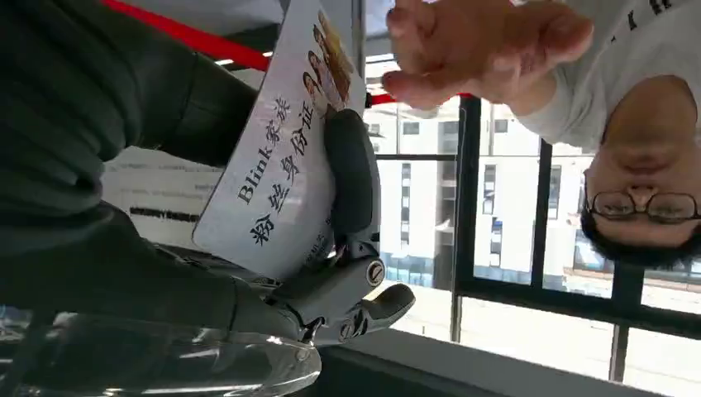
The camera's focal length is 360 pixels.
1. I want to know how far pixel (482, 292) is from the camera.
I'd say 319.8 centimetres.
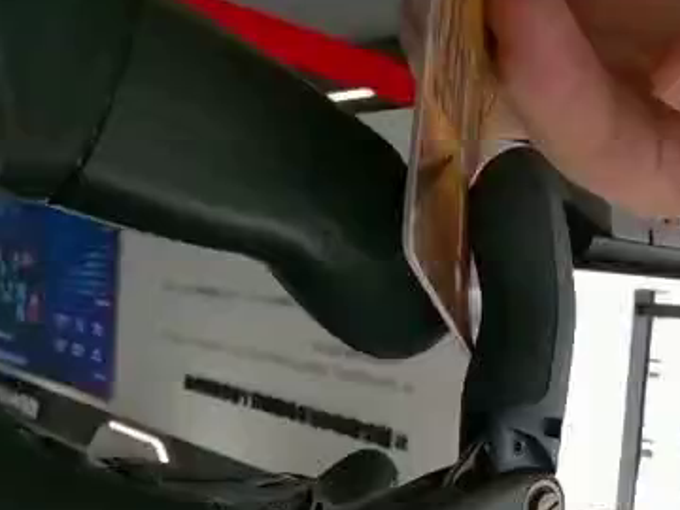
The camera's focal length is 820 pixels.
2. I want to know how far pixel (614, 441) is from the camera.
I'd say 332.8 centimetres.
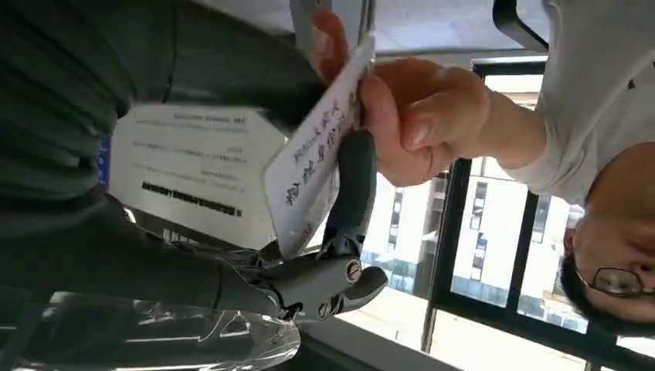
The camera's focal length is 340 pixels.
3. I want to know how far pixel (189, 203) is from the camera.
I'd say 353.5 centimetres.
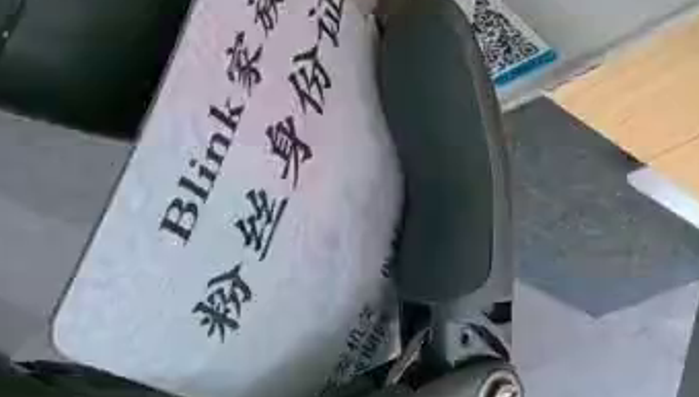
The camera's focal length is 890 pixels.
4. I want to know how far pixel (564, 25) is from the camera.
I'd say 15.9 centimetres.
